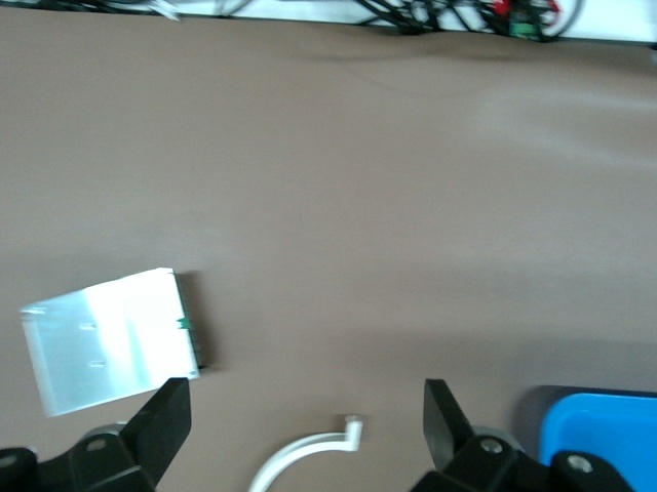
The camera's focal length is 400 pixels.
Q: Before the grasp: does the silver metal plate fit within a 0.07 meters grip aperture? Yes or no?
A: No
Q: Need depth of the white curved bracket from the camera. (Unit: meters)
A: 0.352
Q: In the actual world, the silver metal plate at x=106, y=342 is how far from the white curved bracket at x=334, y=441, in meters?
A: 0.217
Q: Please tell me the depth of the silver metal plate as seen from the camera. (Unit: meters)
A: 0.341
